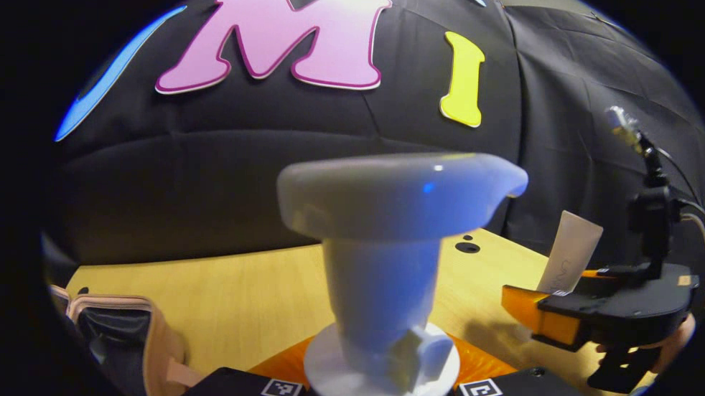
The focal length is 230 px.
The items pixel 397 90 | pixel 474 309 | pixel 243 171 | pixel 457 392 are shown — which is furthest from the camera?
pixel 397 90

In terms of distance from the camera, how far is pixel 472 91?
1.533 ft

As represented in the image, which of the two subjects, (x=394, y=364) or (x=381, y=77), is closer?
(x=394, y=364)

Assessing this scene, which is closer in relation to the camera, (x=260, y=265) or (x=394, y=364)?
(x=394, y=364)

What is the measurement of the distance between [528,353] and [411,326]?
247mm

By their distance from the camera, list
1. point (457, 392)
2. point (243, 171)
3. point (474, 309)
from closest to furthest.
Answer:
point (457, 392), point (474, 309), point (243, 171)

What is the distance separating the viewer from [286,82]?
1.002ft

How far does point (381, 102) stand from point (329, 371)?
0.423 metres

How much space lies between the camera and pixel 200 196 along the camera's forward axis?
1.004 ft

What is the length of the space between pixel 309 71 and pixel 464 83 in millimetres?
371

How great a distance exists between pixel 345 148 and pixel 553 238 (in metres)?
0.773

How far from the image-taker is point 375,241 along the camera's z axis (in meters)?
0.052

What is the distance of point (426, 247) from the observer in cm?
5.6

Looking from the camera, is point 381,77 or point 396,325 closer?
point 396,325

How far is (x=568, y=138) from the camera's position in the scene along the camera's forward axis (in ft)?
1.637

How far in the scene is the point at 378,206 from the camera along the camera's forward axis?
49 mm

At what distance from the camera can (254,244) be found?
0.376m

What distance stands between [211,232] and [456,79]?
2.020 ft

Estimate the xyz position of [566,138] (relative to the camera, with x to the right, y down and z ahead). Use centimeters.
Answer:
(70.7, -27.2, 50.3)

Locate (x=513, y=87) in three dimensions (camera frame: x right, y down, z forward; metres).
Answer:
(0.504, -0.445, 0.542)

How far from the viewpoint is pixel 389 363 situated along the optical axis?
0.063 metres

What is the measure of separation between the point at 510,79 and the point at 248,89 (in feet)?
2.444

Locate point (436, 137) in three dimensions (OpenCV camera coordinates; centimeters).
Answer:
(17.3, -15.2, 45.3)
